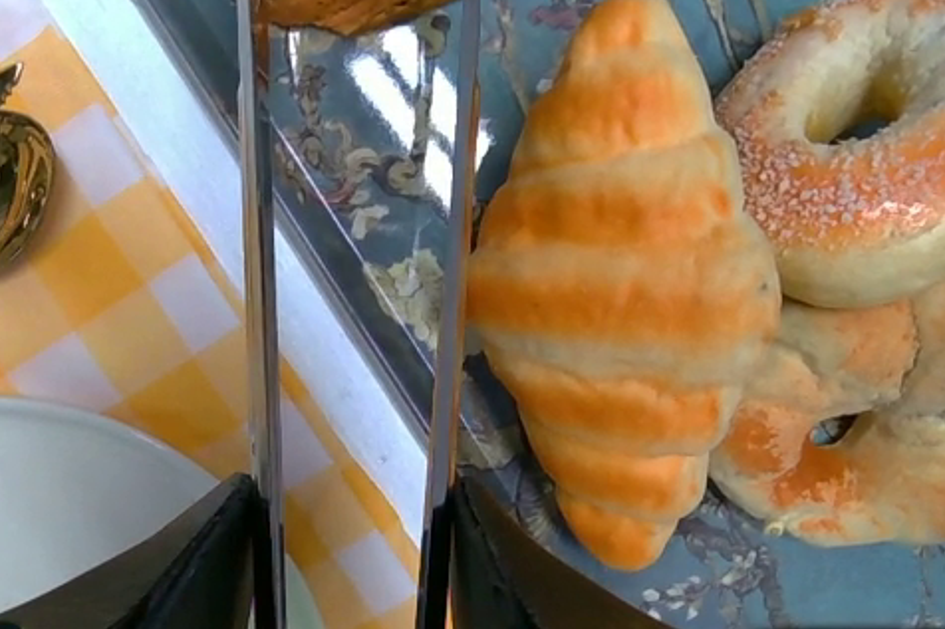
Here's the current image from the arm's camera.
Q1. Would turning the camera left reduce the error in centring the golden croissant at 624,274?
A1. No

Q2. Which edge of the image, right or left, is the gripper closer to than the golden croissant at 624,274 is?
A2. Left

